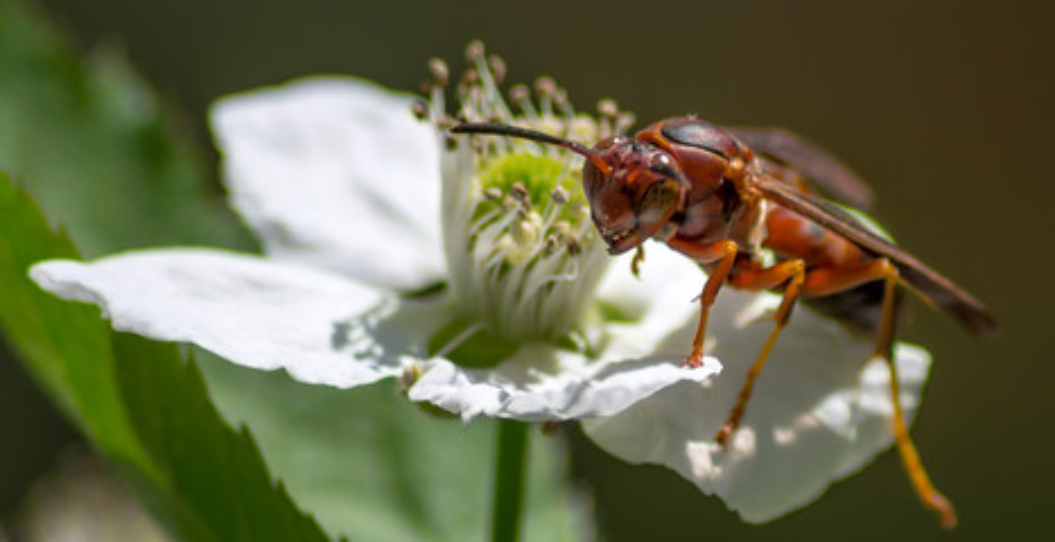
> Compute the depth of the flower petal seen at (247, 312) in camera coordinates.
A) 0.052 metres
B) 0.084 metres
B
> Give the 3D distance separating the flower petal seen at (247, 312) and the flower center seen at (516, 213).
0.011 metres
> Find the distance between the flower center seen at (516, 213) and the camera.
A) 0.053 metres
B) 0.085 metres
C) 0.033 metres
B
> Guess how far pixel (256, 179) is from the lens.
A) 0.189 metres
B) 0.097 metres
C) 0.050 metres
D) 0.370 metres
B
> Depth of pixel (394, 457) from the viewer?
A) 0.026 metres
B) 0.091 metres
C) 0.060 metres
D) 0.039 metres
B
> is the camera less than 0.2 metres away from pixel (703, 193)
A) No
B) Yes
B
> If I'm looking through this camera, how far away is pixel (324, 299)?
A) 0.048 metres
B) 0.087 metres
B
